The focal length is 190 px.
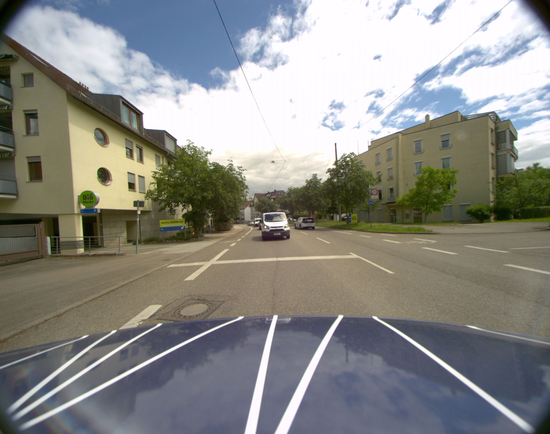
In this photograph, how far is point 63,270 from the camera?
7.71 meters

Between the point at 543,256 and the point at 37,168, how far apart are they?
83.9ft

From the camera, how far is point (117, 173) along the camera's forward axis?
586 inches

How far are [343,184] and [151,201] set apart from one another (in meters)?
19.6

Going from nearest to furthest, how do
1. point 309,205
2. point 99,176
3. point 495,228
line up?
1. point 495,228
2. point 99,176
3. point 309,205

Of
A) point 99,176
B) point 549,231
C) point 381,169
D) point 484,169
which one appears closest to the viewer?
point 549,231

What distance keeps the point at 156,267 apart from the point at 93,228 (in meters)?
16.5

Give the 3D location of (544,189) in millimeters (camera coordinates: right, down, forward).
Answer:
(24607, -2681, 17687)

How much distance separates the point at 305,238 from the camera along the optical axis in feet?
48.4

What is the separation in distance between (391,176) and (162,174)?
29.6 metres

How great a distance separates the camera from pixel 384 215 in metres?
29.9

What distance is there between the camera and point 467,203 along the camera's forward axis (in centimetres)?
2305

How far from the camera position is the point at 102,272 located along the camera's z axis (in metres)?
7.25

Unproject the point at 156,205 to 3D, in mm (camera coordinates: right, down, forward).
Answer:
(-11992, -1394, 19430)

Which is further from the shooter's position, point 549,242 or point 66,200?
point 66,200

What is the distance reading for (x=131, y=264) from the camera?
28.0 ft

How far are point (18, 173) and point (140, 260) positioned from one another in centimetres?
1012

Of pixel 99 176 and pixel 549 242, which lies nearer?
pixel 549 242

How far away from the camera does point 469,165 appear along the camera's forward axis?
898 inches

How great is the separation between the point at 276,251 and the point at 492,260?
7.87m

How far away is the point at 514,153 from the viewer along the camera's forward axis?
26.3m

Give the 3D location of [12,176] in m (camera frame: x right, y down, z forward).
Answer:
(-15.81, -2.55, 11.57)

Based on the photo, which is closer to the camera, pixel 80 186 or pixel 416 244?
pixel 416 244
